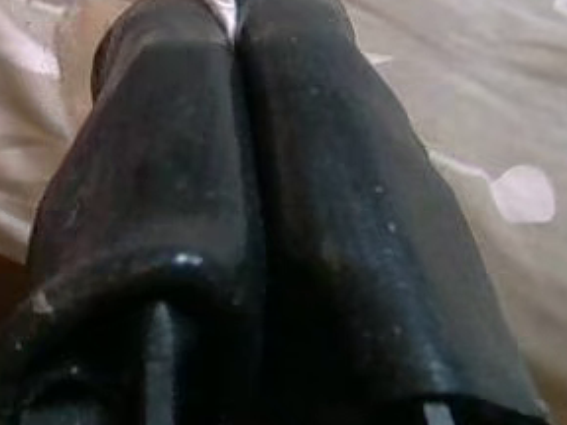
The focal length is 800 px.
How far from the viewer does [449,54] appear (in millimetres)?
289

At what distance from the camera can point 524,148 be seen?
0.963 ft

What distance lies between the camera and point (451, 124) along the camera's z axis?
0.951 feet

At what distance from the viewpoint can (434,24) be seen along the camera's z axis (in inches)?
11.35

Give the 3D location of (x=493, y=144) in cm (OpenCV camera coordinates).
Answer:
(7.4, -2.5, 29.2)

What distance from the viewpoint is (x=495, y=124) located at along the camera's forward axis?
0.292 m

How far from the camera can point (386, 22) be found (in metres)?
0.286

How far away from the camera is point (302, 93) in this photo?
0.066m

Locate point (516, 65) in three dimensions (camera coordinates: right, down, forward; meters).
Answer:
(0.084, -0.054, 0.293)

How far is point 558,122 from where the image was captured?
0.295 meters

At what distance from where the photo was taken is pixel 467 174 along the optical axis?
0.954 feet
